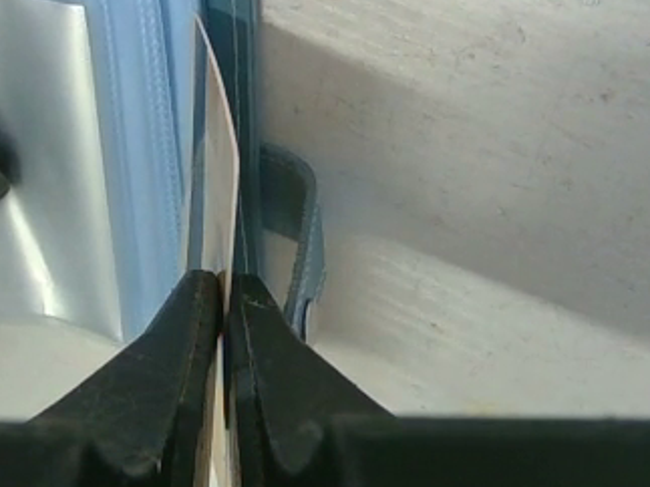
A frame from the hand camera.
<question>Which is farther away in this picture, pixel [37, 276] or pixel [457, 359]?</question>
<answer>Pixel [37, 276].</answer>
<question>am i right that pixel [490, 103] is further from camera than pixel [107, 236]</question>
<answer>No.</answer>
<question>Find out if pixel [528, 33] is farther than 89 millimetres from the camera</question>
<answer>Yes.</answer>
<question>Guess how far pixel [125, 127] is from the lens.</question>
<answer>166 millimetres.</answer>
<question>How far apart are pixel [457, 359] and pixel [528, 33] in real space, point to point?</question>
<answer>74 millimetres.</answer>
